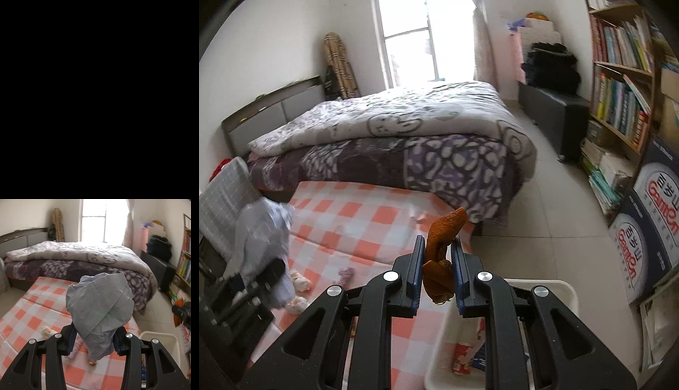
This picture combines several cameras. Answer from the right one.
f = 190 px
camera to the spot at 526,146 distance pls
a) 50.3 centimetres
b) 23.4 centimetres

a)

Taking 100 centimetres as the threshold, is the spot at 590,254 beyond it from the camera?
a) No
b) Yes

a)

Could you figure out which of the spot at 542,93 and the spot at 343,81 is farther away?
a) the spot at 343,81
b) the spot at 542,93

a)

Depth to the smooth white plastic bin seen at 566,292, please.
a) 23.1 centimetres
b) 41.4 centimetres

a)

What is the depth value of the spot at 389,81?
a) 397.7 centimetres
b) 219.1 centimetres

b)

